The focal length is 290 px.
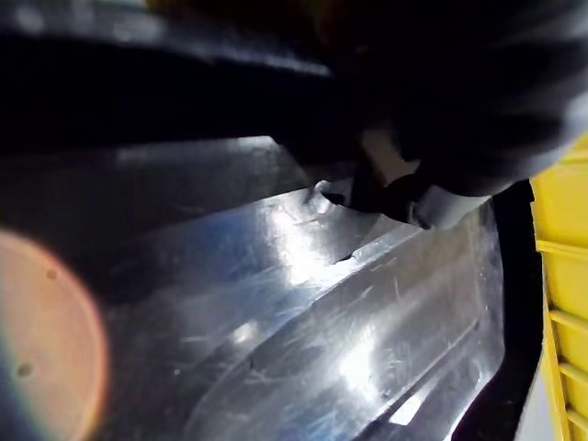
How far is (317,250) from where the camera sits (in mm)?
84

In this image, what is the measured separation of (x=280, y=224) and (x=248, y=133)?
0.025 m

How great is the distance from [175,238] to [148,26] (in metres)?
0.042

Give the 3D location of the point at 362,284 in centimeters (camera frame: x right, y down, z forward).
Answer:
(2.0, 1.6, 9.4)

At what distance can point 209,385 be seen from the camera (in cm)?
7.0

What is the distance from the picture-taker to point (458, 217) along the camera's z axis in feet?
0.231

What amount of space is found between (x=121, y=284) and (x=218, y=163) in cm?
3.5

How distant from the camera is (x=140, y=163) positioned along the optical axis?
2.47 inches

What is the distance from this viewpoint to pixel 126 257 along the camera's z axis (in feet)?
0.201

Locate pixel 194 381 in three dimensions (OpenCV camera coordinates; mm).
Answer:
(-25, 34, 68)

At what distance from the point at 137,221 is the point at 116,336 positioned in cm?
2.5

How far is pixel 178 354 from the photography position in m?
0.067

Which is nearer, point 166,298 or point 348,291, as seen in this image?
point 166,298

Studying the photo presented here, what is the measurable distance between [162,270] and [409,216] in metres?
0.065

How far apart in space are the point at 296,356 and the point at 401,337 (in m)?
0.043

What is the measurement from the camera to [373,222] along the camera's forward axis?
9.5cm

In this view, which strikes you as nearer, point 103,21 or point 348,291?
point 103,21

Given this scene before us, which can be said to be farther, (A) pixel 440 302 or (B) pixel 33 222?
(A) pixel 440 302

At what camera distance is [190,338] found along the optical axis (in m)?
0.068

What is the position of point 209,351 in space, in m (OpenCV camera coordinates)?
(-0.022, 0.028, 0.070)

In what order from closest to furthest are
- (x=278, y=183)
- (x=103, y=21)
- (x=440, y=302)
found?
(x=103, y=21) → (x=278, y=183) → (x=440, y=302)

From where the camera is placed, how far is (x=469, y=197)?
6.1cm

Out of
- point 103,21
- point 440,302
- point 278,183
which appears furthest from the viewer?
point 440,302
